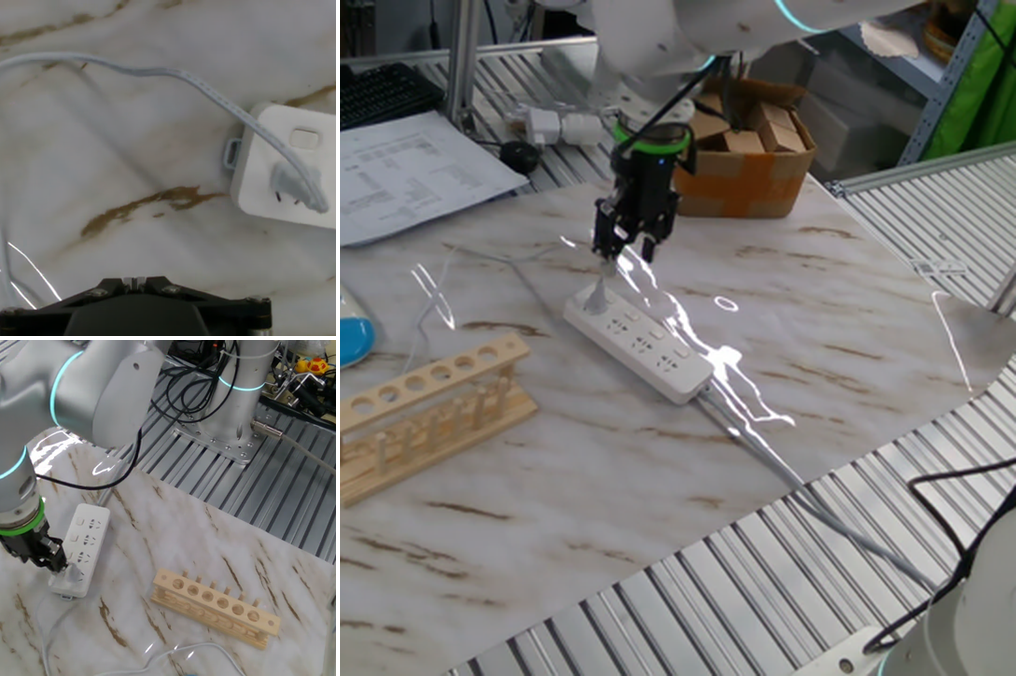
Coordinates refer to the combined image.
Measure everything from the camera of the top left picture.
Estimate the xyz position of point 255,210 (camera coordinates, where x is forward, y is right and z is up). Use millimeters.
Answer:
(283, 57, -28)

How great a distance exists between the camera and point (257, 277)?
1.062ft

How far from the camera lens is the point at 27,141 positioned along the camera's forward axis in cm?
28.9

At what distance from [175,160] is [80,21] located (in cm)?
11.3

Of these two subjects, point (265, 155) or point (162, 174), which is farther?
point (162, 174)

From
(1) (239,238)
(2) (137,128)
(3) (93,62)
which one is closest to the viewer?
(3) (93,62)

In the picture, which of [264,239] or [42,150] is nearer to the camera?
[42,150]

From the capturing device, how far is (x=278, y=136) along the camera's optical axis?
0.898 ft

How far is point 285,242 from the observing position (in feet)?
1.05

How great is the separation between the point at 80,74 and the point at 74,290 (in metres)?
0.16

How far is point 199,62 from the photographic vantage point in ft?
0.94

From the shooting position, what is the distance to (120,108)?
0.949 feet

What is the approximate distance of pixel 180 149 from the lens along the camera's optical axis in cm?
29.9

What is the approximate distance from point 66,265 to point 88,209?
0.05m

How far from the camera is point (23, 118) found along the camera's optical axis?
0.28 metres

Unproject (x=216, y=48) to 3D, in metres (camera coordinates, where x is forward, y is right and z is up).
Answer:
(0.286, 0.033, 0.080)

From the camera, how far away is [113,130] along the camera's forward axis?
0.958 feet

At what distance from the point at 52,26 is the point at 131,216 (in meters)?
0.14

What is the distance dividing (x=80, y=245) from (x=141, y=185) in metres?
0.06

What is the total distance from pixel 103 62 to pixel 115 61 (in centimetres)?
1.8

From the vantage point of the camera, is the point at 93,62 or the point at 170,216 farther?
the point at 170,216

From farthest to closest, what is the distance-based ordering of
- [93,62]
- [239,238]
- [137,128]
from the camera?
[239,238] → [137,128] → [93,62]

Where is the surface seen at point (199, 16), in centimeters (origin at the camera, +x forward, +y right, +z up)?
(28.1, 2.0, 10.0)
